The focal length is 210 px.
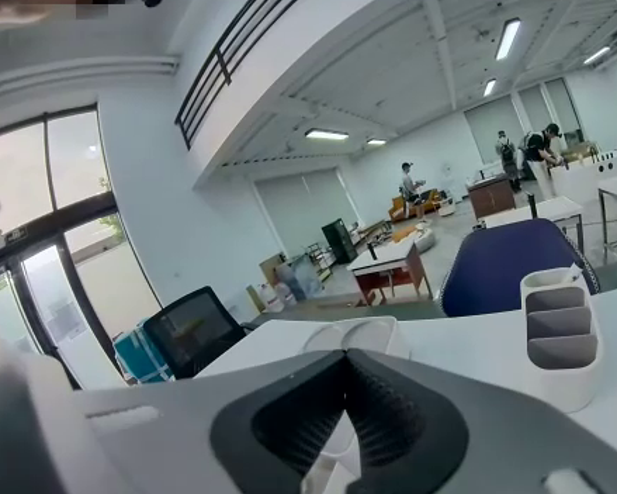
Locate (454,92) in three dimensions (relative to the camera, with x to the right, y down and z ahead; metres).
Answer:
(2.758, -3.125, 2.996)

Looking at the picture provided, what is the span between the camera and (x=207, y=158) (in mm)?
2752

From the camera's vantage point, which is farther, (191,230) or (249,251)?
(249,251)

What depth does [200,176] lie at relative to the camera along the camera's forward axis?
10.044 feet

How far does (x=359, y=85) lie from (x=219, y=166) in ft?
8.885

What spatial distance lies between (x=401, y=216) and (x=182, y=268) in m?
4.837

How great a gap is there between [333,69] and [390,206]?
4.147 metres

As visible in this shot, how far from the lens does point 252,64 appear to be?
173.2 centimetres

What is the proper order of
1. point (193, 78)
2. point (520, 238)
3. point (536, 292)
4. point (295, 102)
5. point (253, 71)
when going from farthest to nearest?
point (193, 78) > point (295, 102) > point (253, 71) > point (520, 238) > point (536, 292)

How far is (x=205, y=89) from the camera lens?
2.547 meters

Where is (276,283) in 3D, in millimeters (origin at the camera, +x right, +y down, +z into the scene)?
(-614, 682, 3985)

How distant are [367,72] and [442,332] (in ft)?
10.407

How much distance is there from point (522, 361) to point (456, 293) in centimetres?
38.0

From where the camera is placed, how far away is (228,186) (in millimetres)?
3830

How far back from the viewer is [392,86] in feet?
9.164

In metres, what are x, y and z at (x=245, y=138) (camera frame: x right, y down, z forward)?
(-1.002, -1.630, 3.041)

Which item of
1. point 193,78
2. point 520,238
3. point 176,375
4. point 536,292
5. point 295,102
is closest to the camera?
point 536,292

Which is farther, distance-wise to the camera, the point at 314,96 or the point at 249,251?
the point at 249,251

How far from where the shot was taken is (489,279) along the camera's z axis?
18.64 inches

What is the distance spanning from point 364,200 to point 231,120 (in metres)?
4.430

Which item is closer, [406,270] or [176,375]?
[176,375]

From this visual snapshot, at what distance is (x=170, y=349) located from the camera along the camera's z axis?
3.487ft

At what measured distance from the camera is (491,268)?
0.475m
